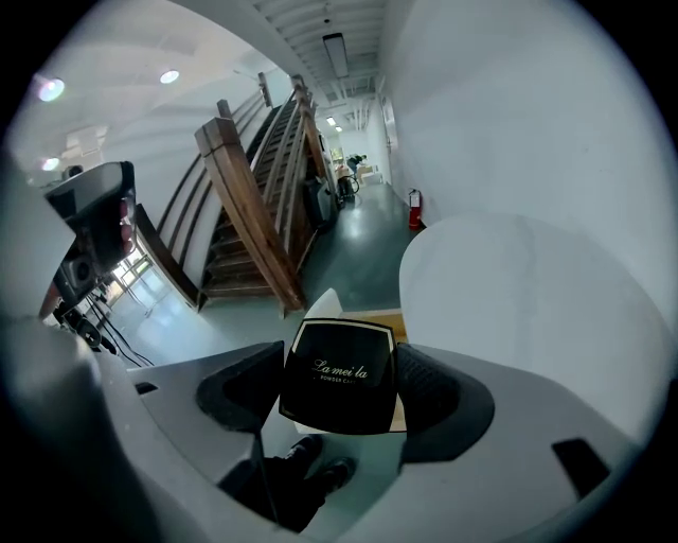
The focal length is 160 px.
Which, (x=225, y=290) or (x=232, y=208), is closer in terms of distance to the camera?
(x=232, y=208)

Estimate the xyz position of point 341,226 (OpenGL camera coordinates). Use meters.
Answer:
(0.061, 0.581, -2.263)

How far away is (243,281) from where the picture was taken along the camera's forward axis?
1.464m

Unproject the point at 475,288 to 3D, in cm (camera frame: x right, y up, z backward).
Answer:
(17.8, -2.9, -16.8)

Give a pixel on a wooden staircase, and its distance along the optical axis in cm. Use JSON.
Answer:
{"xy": [248, 202], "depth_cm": 70.7}

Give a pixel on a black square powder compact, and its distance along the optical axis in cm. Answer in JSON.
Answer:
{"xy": [339, 377], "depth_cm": 9.1}

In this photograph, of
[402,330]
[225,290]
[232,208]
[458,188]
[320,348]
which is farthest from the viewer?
[225,290]

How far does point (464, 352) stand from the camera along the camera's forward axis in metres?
0.119

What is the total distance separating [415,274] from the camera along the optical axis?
21.8cm

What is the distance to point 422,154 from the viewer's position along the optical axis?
1.267m

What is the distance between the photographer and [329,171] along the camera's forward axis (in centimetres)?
263.5

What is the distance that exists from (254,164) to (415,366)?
118.6 centimetres

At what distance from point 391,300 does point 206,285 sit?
2.009m

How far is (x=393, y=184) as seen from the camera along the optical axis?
3029 mm

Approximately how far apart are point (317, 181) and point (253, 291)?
1520 millimetres

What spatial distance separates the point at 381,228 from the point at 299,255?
109.1 cm

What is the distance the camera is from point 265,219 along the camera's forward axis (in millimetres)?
831

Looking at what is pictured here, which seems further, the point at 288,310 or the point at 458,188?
the point at 288,310

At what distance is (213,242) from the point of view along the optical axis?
173.8 cm
